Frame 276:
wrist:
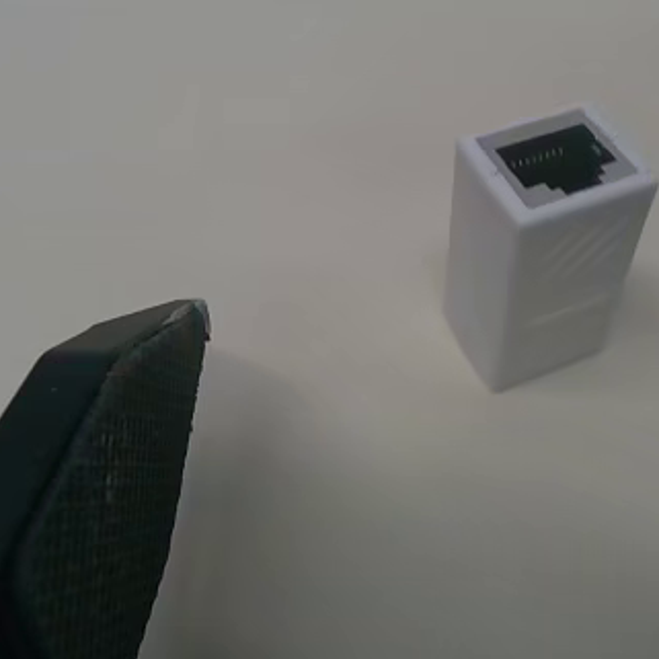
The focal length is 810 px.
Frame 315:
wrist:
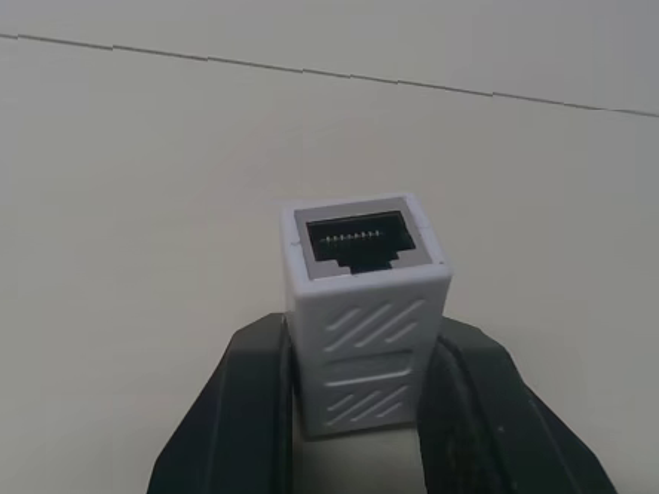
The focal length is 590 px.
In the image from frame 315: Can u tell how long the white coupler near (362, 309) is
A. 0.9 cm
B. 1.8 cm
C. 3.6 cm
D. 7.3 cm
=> C
